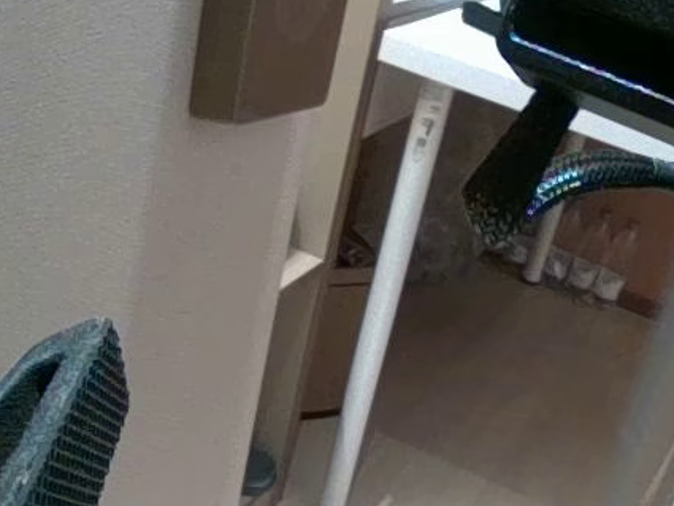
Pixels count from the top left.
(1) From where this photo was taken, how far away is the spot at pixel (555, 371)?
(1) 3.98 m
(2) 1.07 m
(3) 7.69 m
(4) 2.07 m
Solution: 4
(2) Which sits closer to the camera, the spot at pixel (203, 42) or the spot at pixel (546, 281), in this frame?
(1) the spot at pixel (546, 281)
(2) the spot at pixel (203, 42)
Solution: 2
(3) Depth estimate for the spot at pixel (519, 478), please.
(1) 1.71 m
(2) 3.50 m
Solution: 1
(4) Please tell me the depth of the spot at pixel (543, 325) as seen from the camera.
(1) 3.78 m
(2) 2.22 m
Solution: 2
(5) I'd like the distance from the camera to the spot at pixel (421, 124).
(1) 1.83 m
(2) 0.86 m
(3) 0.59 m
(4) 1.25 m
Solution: 4
